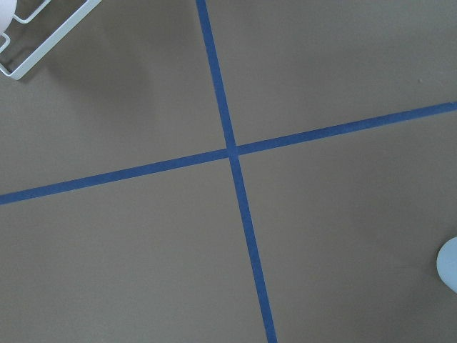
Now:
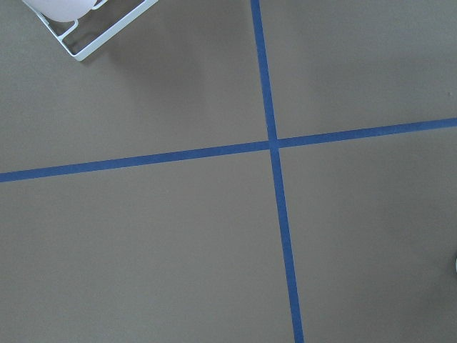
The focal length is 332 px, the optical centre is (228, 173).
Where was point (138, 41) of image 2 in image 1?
[78, 53]
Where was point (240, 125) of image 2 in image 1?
[195, 134]
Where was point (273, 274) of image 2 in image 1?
[242, 290]
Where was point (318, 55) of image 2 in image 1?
[273, 51]
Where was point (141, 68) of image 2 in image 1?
[84, 82]
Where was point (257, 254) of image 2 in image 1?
[224, 269]
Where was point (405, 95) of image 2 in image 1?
[370, 87]
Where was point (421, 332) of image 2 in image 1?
[404, 337]
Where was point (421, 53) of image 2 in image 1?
[385, 39]
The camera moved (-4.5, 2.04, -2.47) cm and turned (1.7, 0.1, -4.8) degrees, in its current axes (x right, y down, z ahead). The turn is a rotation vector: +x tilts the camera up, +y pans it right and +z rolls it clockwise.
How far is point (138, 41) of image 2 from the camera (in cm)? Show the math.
Same point in image 1: (78, 53)
Lens distortion: small
Without the rotation = (78, 53) rotated by (-1.7, -0.1, 4.8) degrees = (89, 52)
Parallax in x = 89 - 138 = -49 px
Pixels from centre = 89 - 228 = -139 px
Depth = (focal length * move right - pixels from centre * move ahead) / parallax = (332 * (-4.5) - (-139) * (-2.47)) / (-49) = (-1494 - 343.33) / (-49) = -1837.33 / (-49) = 37.5 cm
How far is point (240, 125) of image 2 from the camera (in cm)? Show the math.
Same point in image 1: (195, 134)
Lens distortion: small
Without the rotation = (195, 134) rotated by (-1.7, -0.1, 4.8) degrees = (197, 141)
Parallax in x = 197 - 240 = -43 px
Pixels from centre = 197 - 228 = -31 px
Depth = (focal length * move right - pixels from centre * move ahead) / parallax = (332 * (-4.5) - (-31) * (-2.47)) / (-43) = (-1494 - 76.57) / (-43) = -1570.57 / (-43) = 36.5 cm
